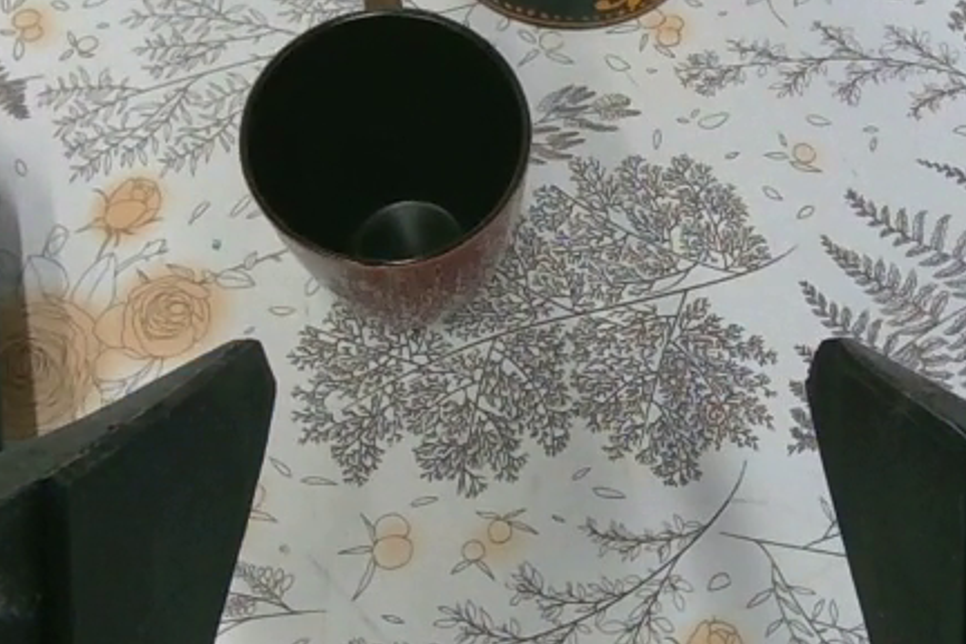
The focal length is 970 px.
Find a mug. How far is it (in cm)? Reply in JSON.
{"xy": [385, 126], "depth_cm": 26.9}
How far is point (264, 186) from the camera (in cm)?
23.1
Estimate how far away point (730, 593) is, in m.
0.27
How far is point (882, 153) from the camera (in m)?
0.33
